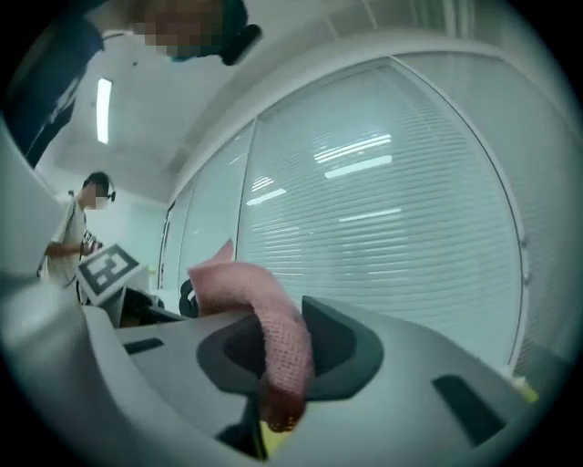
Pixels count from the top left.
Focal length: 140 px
Q: The surface at (395, 295) or the surface at (237, 112): which one is farther away from the camera?
A: surface at (237, 112)
Q: Which lies at a shorter distance from the camera: the surface at (253, 212) or the surface at (191, 244)?
A: surface at (253, 212)
Q: Where along the depth axis is the surface at (358, 138), counting from the camera? In cm, please. Digits only.
A: 45
